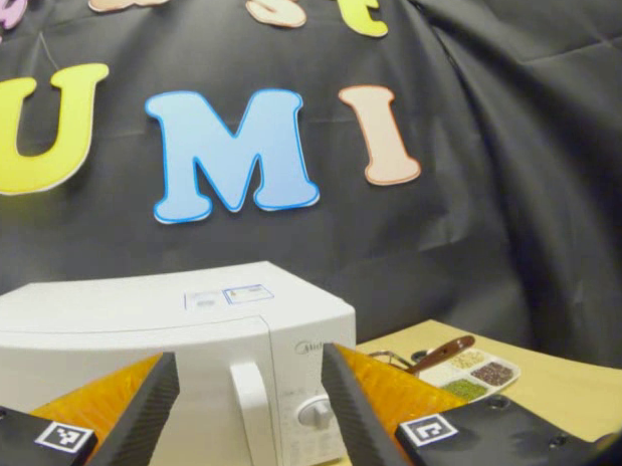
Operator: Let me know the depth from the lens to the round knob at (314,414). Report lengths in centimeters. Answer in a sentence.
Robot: From where the picture was taken, the round knob at (314,414) is about 26.1 cm away.
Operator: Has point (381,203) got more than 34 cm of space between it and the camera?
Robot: Yes.
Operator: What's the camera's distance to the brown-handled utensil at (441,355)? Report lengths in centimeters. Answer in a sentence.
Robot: The brown-handled utensil at (441,355) appears at a camera distance of 31.6 cm.
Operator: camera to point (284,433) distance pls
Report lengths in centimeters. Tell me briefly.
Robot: Point (284,433) lies at roughly 25.7 cm from the camera.
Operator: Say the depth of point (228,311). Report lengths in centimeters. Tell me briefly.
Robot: Point (228,311) appears at a camera distance of 27.5 cm.
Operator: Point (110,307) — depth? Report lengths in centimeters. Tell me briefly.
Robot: Looking through the camera, point (110,307) is about 28.5 cm away.
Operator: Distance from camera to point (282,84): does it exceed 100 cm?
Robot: No.
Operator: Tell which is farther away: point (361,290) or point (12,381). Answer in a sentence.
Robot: Between point (12,381) and point (361,290), the one that lies farther from the camera is point (361,290).
